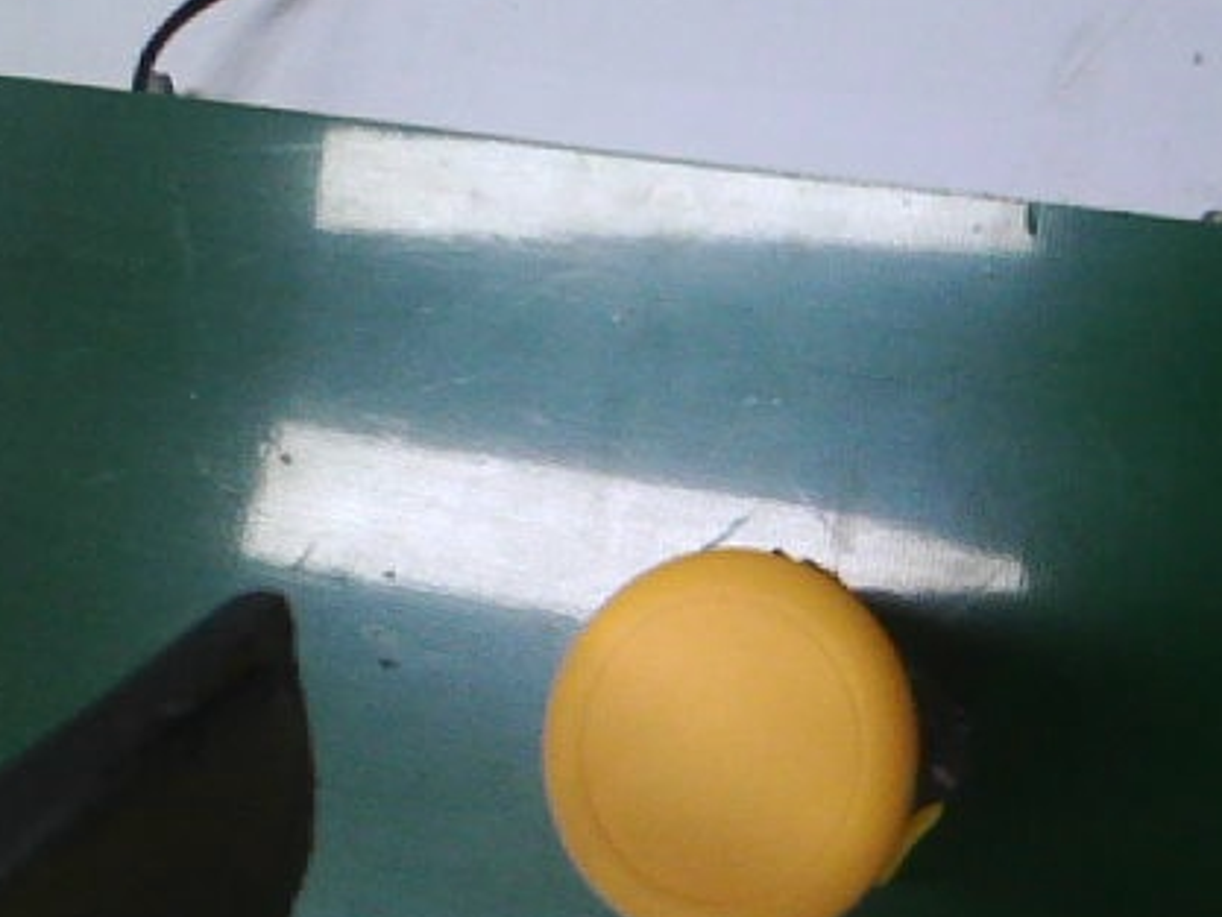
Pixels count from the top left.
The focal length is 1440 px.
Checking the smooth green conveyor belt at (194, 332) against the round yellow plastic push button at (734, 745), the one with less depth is the round yellow plastic push button.
